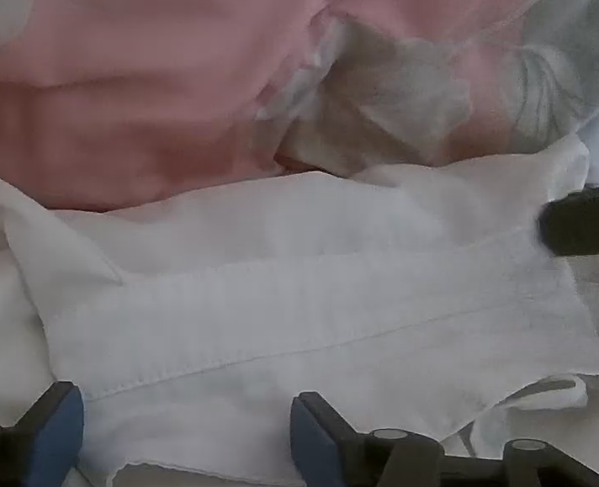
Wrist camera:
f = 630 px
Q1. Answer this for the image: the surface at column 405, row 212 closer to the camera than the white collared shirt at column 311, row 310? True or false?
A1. False.

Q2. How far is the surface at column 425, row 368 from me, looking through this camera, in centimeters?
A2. 16.6 cm.

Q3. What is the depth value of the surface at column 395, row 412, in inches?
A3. 6.1 in.

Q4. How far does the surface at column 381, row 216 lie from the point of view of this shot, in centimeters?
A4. 20.4 cm.

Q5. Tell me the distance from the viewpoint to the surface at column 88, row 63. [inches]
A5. 7.4 in.

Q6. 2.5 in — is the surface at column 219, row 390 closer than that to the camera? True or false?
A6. False.

